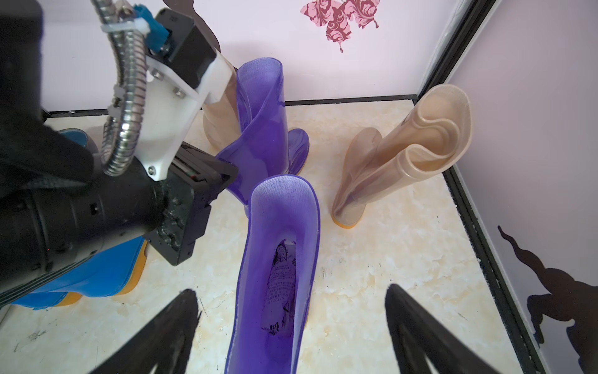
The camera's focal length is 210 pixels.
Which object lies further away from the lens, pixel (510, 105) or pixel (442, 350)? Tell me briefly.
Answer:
Looks like pixel (510, 105).
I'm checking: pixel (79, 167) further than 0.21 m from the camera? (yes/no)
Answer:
No
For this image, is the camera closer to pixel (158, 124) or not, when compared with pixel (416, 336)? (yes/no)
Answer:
No
